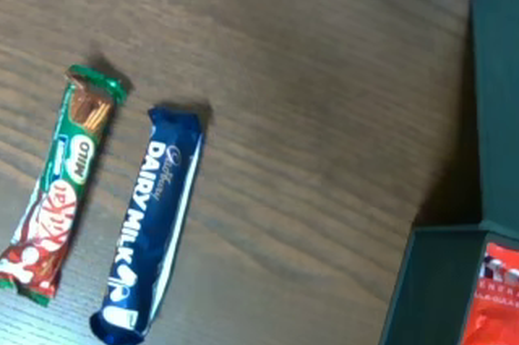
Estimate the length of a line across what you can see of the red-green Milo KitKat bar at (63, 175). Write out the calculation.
Real size ~ 13.5 cm
Edge pixels: (20, 290), (102, 75)
Size in pixels = sqrt((102 - 20)**2 + (290 - 75)**2) = 230 px
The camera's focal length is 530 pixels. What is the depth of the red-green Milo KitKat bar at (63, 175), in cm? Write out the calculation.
Depth = focal length * real size / size in pixels = 530 * 13.5 / 230 = 31.1 cm
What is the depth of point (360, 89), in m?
0.348
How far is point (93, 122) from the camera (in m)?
0.306
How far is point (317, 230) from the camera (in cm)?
33.9
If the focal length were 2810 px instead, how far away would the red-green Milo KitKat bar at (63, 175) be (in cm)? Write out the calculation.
Depth = focal length * real size / size in pixels = 2810 * 13.5 / 230 = 164.9 cm
